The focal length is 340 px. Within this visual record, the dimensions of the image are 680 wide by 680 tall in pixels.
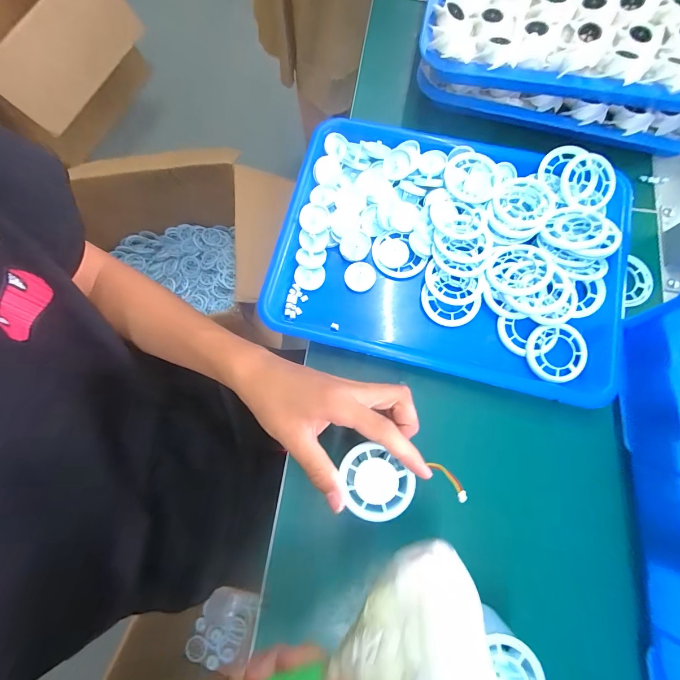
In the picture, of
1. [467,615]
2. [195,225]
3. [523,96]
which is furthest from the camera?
[195,225]

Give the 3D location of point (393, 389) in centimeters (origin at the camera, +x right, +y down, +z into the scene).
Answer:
(4.4, 4.1, 27.9)

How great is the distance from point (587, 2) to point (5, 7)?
6.167ft

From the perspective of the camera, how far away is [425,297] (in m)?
0.340

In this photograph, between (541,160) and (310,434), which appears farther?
(541,160)

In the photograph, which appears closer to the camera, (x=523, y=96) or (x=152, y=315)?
(x=152, y=315)

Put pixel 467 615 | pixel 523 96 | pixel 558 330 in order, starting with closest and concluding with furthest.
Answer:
pixel 467 615
pixel 558 330
pixel 523 96

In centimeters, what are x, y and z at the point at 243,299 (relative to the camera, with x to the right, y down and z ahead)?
(-20.1, -8.5, 70.5)

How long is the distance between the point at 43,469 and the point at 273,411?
0.574ft

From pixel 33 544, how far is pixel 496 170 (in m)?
0.510

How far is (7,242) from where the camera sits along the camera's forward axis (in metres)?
0.235

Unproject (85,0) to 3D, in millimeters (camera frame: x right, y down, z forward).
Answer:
(-845, -1124, 1124)

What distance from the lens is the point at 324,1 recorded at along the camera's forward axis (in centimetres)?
73.7

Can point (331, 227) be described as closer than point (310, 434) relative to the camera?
No

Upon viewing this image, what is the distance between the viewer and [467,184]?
0.353 m

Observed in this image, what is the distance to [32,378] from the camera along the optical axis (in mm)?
254

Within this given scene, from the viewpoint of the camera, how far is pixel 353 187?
360 mm

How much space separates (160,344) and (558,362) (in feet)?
1.262

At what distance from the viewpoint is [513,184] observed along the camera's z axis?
34.8 centimetres

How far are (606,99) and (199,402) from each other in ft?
1.841

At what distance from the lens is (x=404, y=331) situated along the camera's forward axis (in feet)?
1.116

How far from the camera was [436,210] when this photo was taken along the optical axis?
1.149 ft

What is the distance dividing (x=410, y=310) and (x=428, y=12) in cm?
30.0
